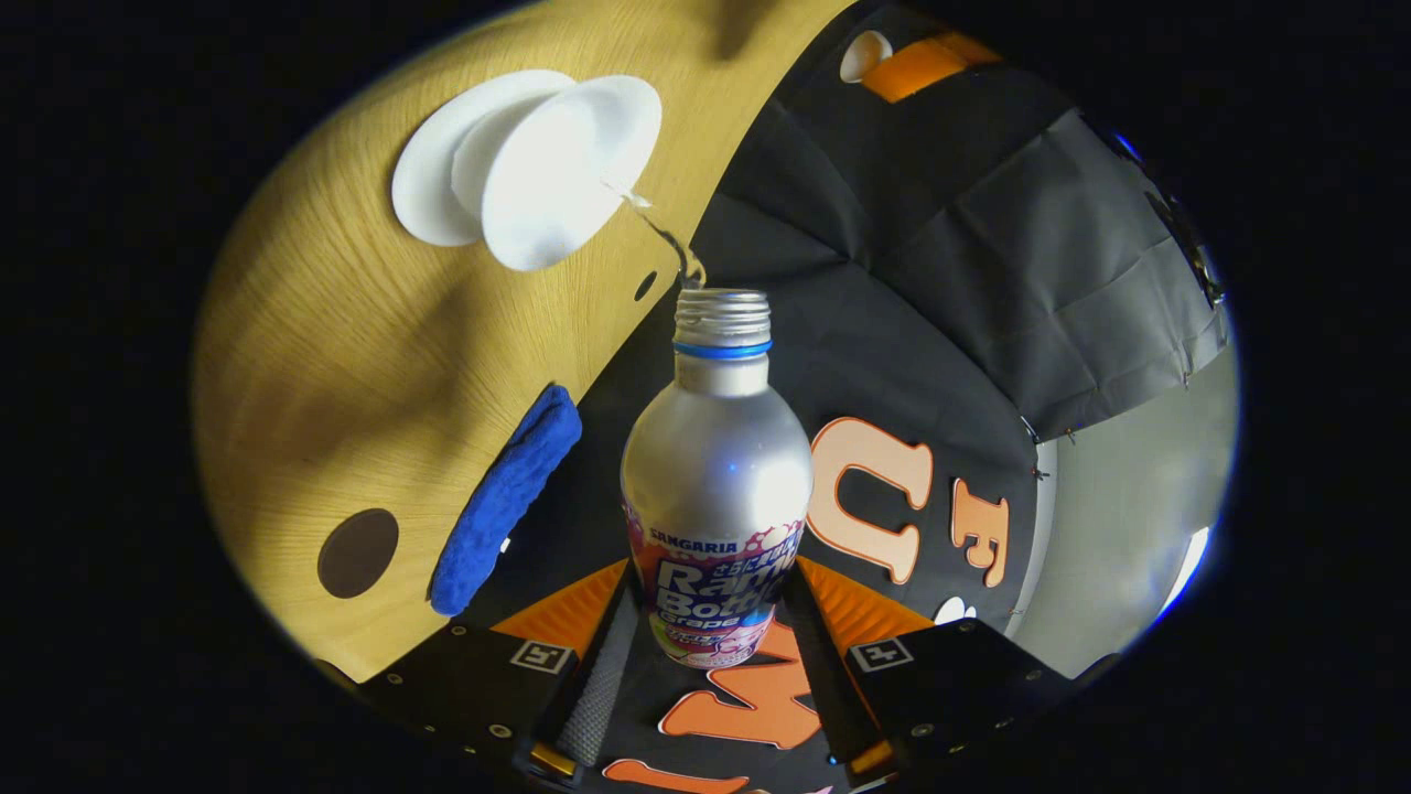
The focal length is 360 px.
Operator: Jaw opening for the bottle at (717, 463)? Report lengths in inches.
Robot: Roughly 2.2 in.
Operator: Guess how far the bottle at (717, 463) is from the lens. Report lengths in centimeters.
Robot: Roughly 9.1 cm.
